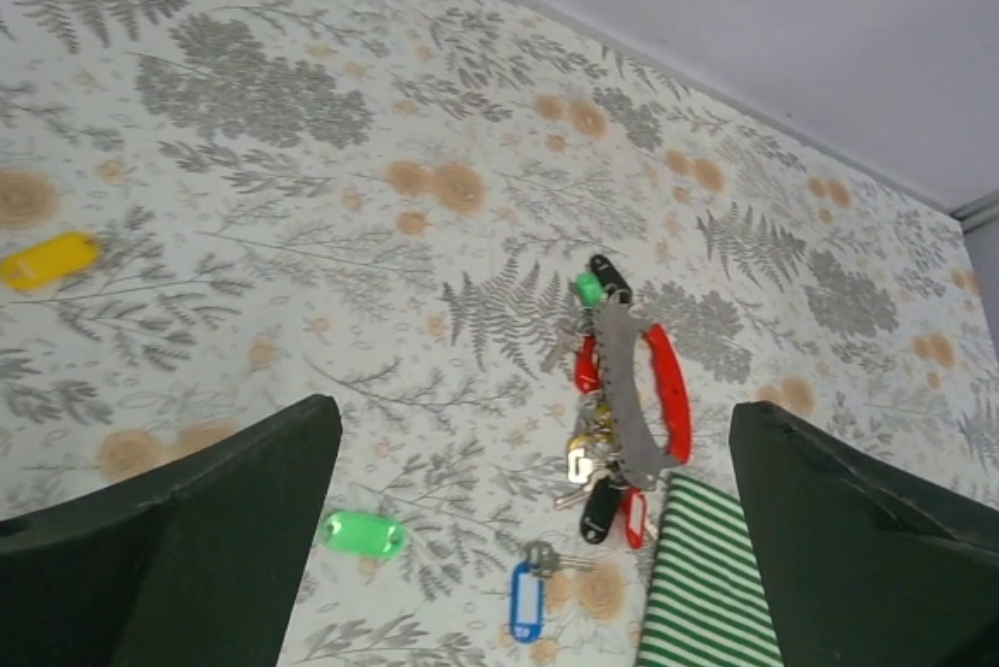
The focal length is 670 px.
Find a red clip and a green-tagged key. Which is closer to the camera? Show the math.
Red clip: pixel (669, 374), depth ≈ 55.1 cm
Green-tagged key: pixel (359, 533), depth ≈ 39.0 cm
Compare the depths: 39.0 < 55.1
Closer: green-tagged key
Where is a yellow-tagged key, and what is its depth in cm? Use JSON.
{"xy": [71, 252], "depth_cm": 36.9}
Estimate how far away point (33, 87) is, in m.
0.396
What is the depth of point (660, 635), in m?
0.455
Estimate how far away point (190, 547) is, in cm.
8.9
